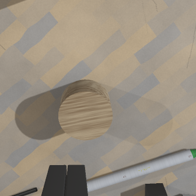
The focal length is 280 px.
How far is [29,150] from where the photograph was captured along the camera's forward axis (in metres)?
0.24

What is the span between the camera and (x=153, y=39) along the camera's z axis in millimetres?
211

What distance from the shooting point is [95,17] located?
0.20 meters

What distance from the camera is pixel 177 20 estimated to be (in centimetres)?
20.7

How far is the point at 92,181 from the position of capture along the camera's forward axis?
253mm

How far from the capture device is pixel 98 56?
21.4cm

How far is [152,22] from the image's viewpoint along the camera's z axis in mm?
206

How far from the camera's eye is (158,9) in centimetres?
20.3

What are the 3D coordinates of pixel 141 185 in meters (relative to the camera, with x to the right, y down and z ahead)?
(0.041, 0.083, 0.265)

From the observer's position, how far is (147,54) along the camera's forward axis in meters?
0.21
